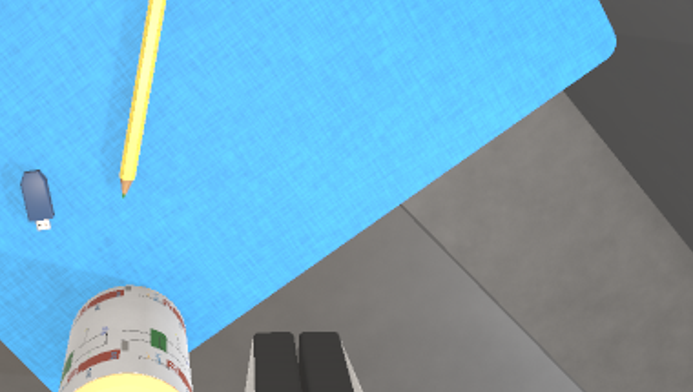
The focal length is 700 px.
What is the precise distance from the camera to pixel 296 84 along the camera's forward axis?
0.422m

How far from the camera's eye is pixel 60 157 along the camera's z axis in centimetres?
39.5

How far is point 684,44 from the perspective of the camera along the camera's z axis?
0.843 metres

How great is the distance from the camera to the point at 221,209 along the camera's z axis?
1.422 feet
